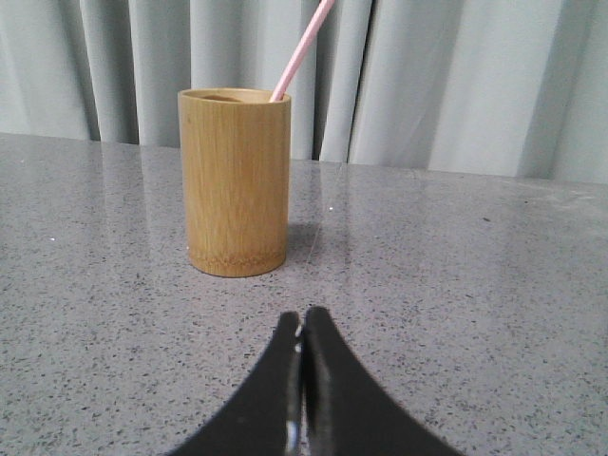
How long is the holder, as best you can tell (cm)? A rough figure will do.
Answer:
15
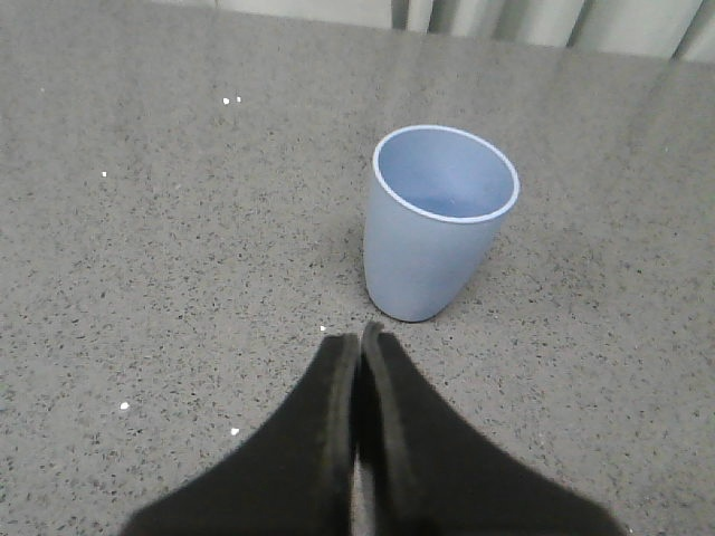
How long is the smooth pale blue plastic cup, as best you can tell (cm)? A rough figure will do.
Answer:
12
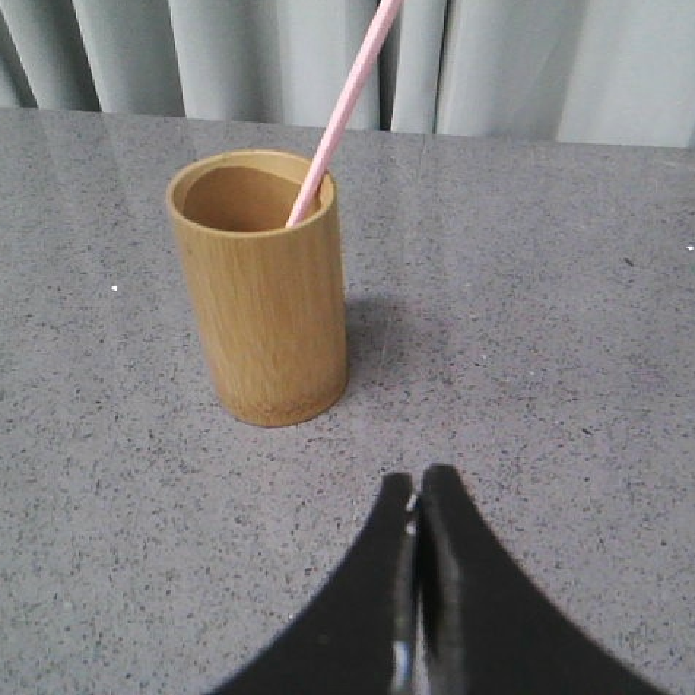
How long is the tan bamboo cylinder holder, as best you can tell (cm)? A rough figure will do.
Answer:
15
